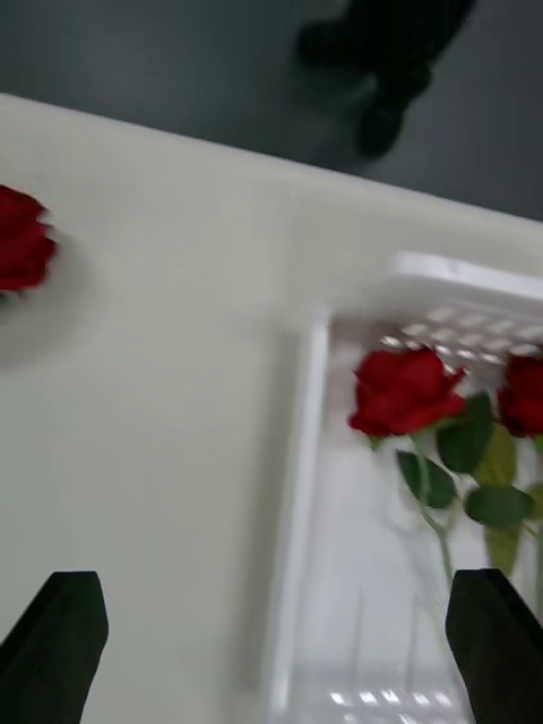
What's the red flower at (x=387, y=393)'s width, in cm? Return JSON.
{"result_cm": 7.0}
